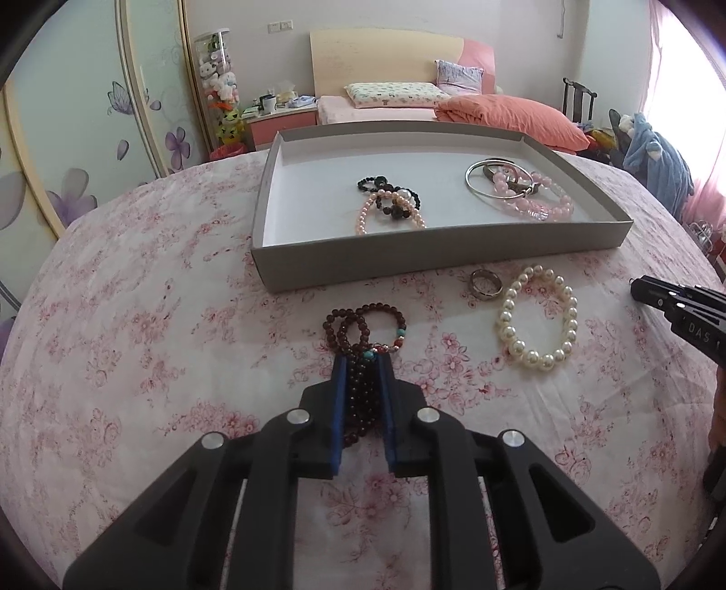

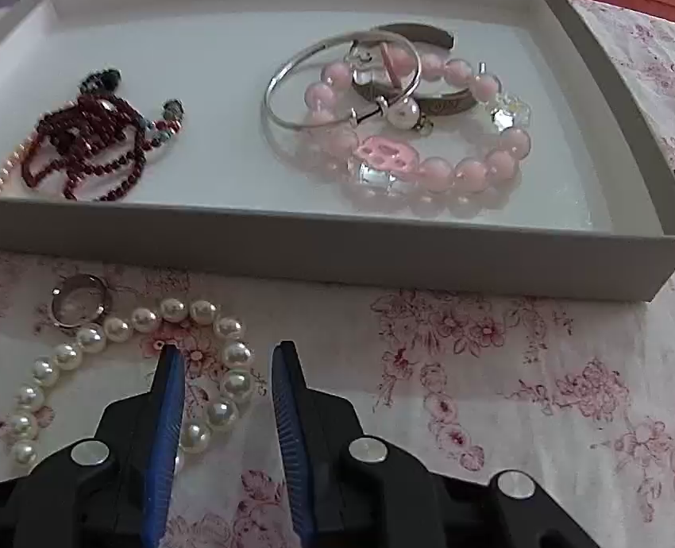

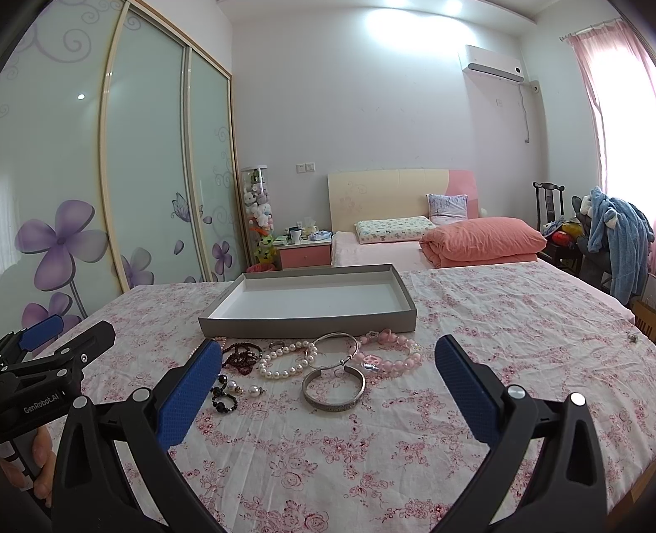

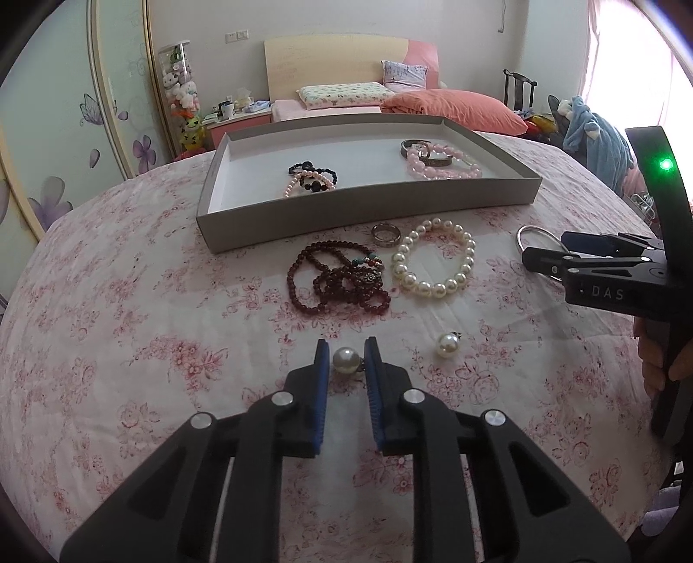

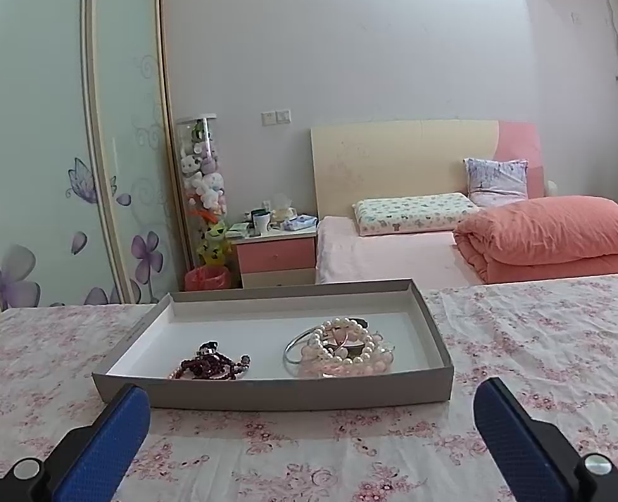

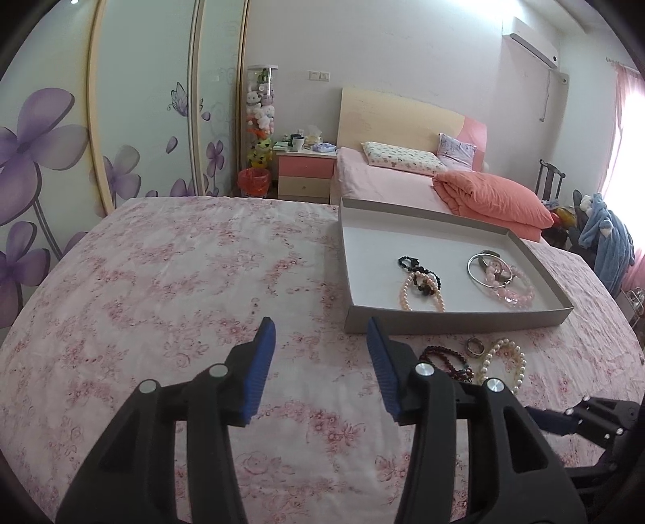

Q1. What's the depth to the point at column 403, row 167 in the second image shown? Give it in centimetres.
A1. 16.8 cm

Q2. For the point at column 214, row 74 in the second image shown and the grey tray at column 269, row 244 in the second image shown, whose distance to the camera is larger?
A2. the point at column 214, row 74 in the second image shown

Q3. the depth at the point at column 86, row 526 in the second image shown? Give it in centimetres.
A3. 6.0 cm

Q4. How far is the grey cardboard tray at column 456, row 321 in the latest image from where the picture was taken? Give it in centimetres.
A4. 19.2 cm

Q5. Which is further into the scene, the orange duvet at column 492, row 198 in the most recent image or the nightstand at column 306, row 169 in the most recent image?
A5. the nightstand

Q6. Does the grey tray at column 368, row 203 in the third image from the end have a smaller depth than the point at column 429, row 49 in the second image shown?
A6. yes

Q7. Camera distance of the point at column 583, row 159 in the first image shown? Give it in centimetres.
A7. 35.3 cm

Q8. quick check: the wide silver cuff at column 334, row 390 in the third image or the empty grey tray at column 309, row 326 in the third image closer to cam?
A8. the wide silver cuff

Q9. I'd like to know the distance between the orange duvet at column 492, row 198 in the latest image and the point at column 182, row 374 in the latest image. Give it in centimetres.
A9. 138.3 cm

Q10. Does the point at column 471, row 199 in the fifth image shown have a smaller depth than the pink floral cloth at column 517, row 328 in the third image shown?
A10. no

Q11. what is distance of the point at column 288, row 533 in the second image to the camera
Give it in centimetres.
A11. 11.2 cm

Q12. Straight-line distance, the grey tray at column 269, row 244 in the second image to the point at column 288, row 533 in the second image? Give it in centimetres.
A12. 7.8 cm

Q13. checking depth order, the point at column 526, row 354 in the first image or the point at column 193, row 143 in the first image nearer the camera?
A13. the point at column 526, row 354 in the first image

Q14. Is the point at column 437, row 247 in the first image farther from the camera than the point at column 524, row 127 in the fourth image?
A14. no

